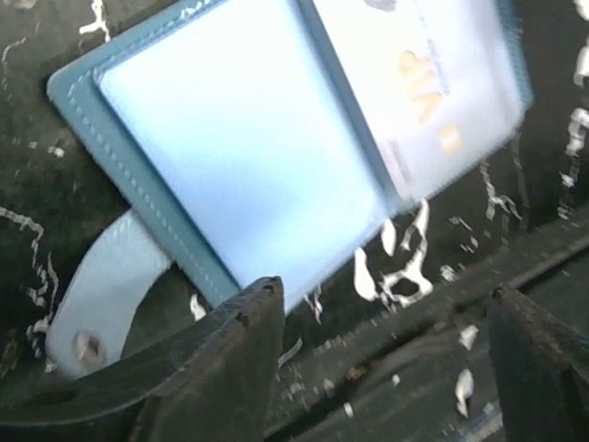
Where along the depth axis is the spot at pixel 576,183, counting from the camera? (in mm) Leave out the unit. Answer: 287
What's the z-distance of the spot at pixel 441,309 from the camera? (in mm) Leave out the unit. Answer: 264
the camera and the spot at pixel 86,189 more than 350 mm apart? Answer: no
